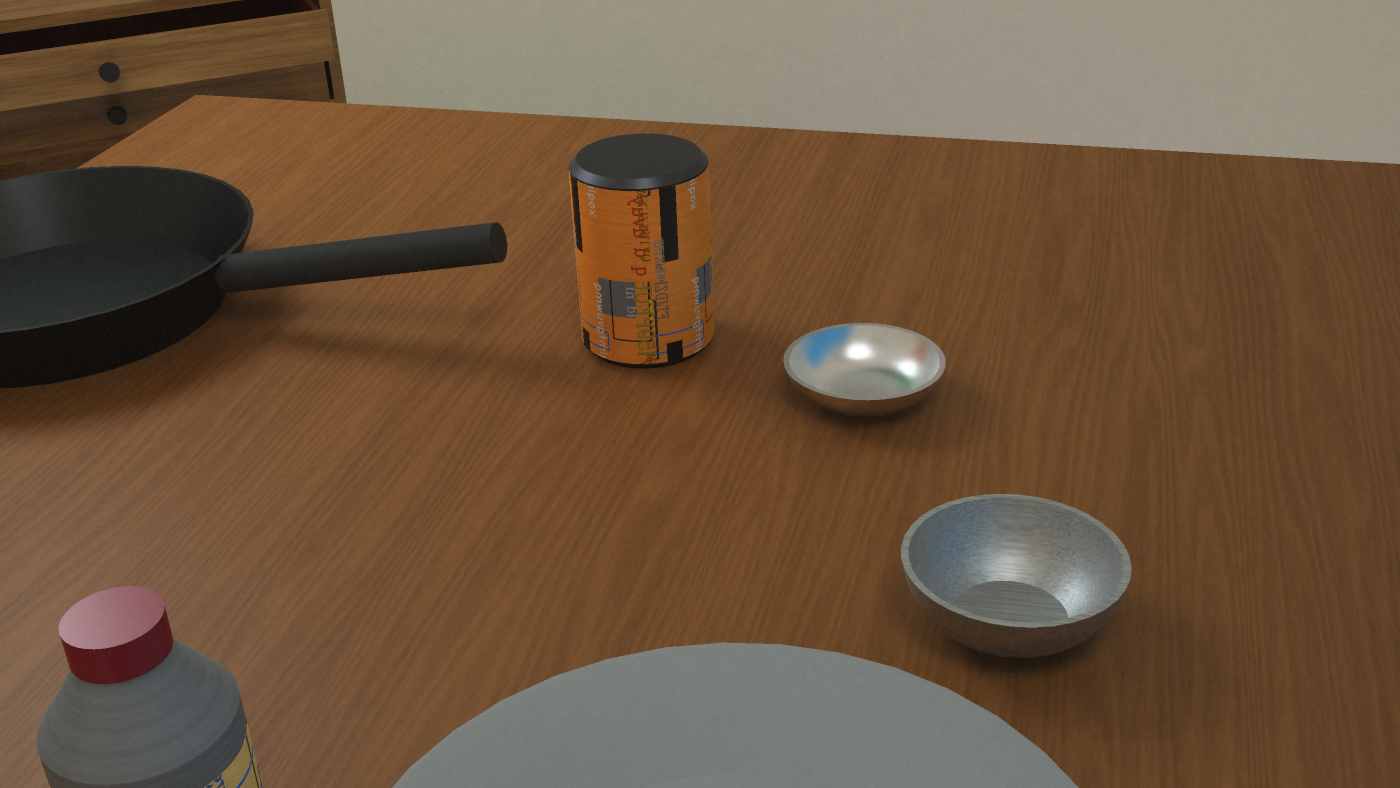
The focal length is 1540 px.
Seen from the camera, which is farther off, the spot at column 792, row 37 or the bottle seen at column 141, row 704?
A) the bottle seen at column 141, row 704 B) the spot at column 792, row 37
B
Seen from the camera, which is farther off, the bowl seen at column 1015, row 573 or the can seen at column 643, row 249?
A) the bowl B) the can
B
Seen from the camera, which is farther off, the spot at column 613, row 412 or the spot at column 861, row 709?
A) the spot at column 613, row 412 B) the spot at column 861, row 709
A
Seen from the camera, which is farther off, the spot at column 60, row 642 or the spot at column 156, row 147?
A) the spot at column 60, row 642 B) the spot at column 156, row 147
B
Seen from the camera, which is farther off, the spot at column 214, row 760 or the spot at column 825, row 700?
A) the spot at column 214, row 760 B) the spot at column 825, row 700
B
